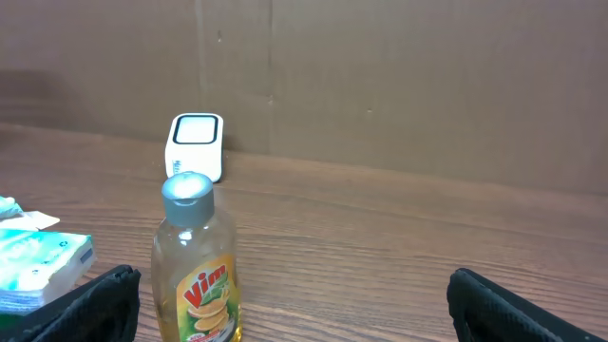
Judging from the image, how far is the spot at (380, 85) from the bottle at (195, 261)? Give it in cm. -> 46.8
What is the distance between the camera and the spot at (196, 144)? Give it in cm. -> 51.2
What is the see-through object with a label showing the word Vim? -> It is a bottle of Vim.
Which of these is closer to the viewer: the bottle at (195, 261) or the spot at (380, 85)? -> bottle
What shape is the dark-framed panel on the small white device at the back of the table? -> It is a square with rounded corners.
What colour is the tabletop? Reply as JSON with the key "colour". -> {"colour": "brown"}
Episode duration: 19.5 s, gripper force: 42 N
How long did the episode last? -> 19.5 s
